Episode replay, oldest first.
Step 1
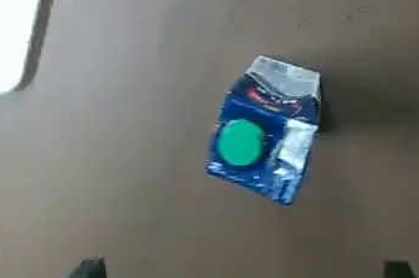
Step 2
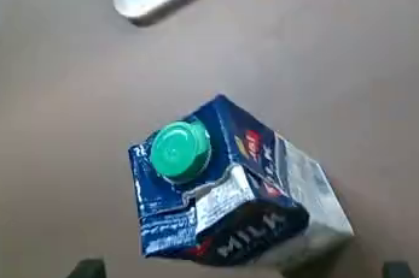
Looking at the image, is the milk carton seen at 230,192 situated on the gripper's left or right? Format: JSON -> {"result": "left"}
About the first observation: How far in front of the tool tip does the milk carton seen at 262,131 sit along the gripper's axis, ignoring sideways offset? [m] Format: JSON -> {"result_m": 0.189}
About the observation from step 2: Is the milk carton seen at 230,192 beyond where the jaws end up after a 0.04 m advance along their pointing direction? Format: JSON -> {"result": true}
